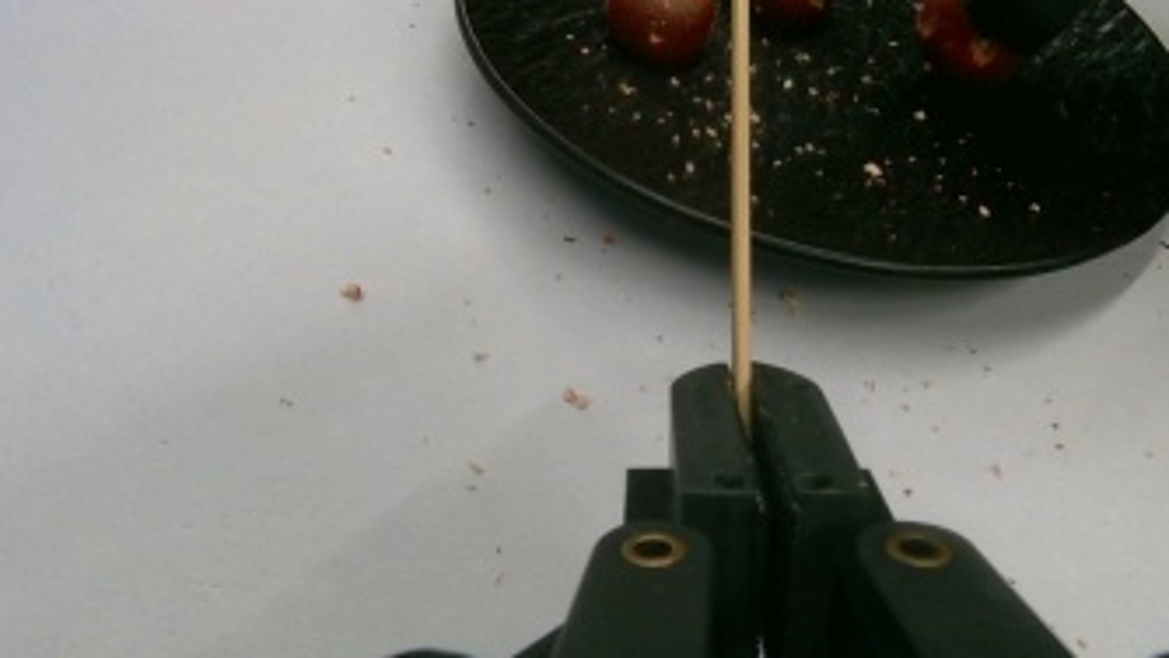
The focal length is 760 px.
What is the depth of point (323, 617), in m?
0.124
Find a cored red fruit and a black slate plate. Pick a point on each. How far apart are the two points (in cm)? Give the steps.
Cored red fruit: pixel (666, 12), depth: about 20.0 cm
Black slate plate: pixel (929, 176), depth: about 19.5 cm
Gap across the image: about 8.1 cm
Depth gap = 20.0 - 19.5 = 0.5 cm
Straight-line distance = sqrt(gap across the image^2 + depth gap^2) = sqrt(8.1^2 + 0.5^2) = 8.1 cm
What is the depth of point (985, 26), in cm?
18.9
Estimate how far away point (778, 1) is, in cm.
22.5
